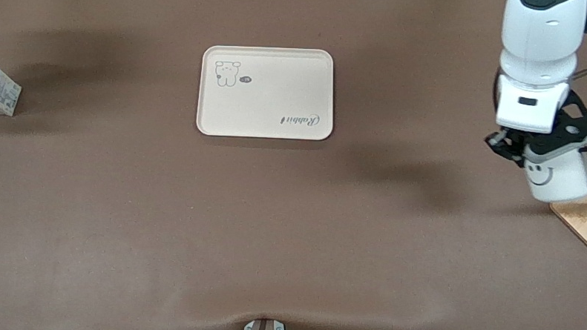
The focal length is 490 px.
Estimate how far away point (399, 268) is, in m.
0.99
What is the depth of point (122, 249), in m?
1.02
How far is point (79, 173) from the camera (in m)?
1.08
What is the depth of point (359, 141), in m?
1.09
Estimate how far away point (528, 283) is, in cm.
98.0
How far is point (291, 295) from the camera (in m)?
0.97
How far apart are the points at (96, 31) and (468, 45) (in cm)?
90.0
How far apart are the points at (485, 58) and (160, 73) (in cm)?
76.5
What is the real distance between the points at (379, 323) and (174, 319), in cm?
40.2
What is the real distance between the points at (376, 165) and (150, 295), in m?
0.54
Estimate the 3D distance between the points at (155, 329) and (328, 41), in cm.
72.6
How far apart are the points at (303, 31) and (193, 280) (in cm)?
61.4
